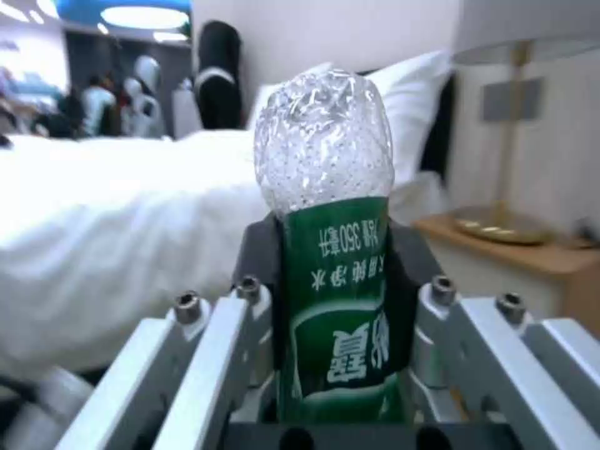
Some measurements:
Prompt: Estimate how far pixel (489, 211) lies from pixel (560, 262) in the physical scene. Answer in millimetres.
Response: 273 mm.

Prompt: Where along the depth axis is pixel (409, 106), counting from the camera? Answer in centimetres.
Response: 106.5 cm.

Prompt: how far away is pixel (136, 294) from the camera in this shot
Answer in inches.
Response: 22.4 in.

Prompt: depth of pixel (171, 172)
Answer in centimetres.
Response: 71.6 cm.

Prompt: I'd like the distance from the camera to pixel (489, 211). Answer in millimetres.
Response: 901 mm.

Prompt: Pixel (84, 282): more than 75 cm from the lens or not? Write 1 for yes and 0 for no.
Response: 0

